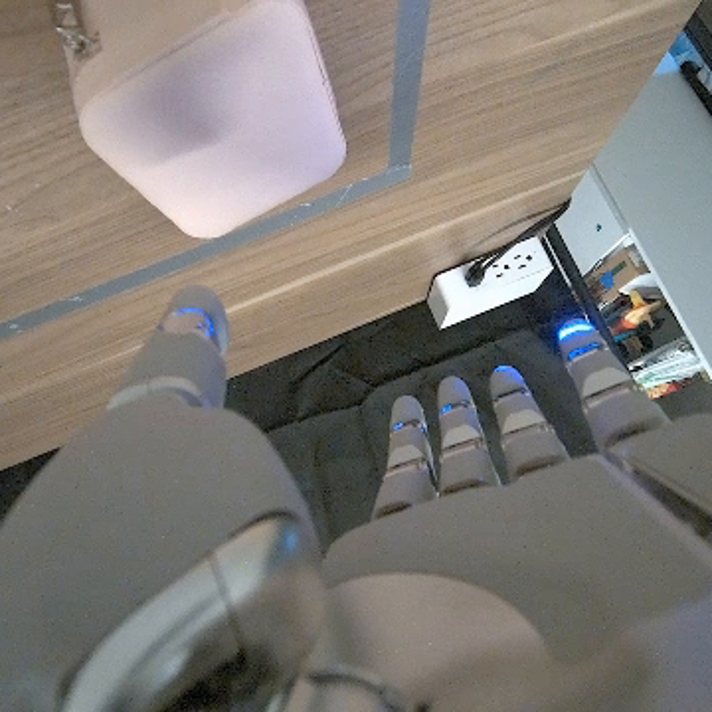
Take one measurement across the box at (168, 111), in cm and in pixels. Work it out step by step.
Actual size: about 9.7 cm
Edges: (81, 130), (325, 78)
Size in pixels = sqrt((325 - 81)^2 + (130 - 78)^2) = 249 px
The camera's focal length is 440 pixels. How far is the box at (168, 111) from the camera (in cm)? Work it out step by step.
Depth = focal length * actual size / size in pixels = 440 * 9.7 / 249 = 17.1 cm
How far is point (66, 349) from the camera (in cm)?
37.9
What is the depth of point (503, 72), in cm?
28.7
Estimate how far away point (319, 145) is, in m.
0.211
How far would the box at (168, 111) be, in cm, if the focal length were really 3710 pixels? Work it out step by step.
Depth = focal length * actual size / size in pixels = 3710 * 9.7 / 249 = 144.5 cm
